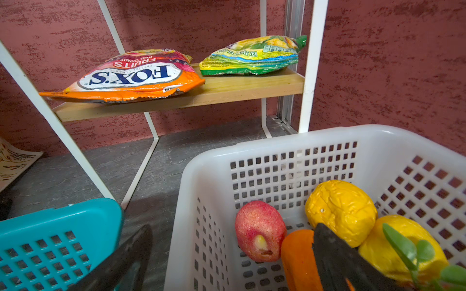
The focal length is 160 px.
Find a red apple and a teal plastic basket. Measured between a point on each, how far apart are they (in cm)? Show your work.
Red apple: at (259, 224), depth ≈ 16.6 cm
Teal plastic basket: at (55, 244), depth ≈ 14.2 cm
Gap in the image plane ≈ 18.2 cm
Depth gap = 16.6 - 14.2 = 2.4 cm
Straight-line distance = √(gap in the image plane² + depth gap²) = √(18.2² + 2.4²) = 18.4 cm
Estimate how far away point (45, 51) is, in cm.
32.6
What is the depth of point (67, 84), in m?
0.363
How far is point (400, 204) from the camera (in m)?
0.187
